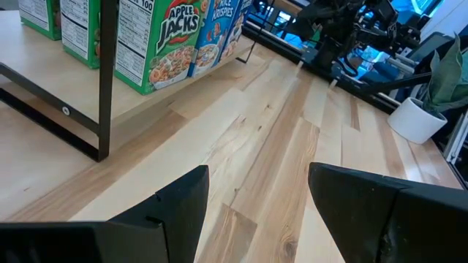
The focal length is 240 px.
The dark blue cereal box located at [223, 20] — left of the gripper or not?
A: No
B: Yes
B
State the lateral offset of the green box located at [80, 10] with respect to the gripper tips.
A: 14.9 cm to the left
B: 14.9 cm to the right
A
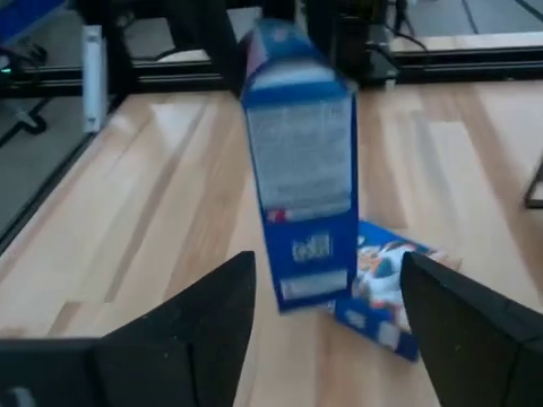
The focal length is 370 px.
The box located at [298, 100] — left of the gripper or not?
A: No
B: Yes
B
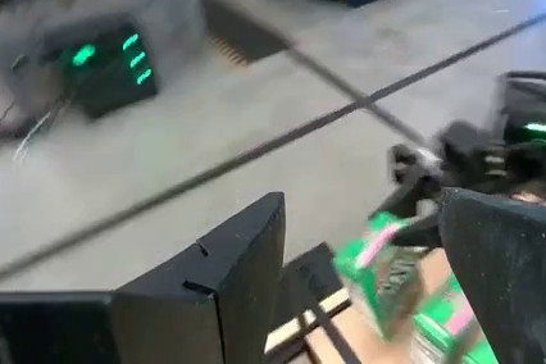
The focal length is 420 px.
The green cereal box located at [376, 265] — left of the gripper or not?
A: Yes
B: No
B
